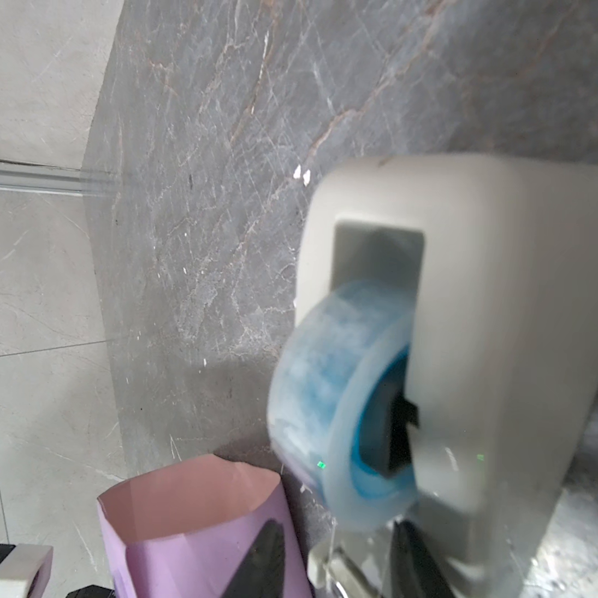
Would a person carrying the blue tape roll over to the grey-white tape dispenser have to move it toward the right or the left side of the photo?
Right

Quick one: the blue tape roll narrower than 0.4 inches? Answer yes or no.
No

